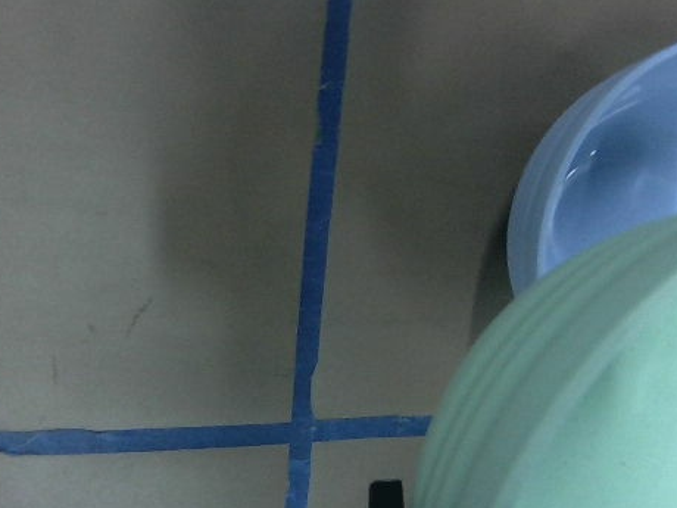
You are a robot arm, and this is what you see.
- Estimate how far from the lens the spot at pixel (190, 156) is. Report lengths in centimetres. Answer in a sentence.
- From the lens, the spot at pixel (190, 156) is about 26.6 cm away.
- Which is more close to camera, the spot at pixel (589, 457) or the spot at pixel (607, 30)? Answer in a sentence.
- In the comparison between the spot at pixel (589, 457) and the spot at pixel (607, 30), the closer to the camera is the spot at pixel (589, 457).
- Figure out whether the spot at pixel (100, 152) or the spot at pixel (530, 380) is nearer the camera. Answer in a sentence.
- In this photo, of the spot at pixel (530, 380) and the spot at pixel (100, 152), the one closer to the camera is the spot at pixel (530, 380).
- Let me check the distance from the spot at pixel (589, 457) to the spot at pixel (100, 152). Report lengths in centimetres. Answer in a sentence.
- distance from the spot at pixel (589, 457) to the spot at pixel (100, 152) is roughly 19.8 cm
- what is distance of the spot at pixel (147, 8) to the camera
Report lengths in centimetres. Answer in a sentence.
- The photo places the spot at pixel (147, 8) at a depth of 25.4 cm.
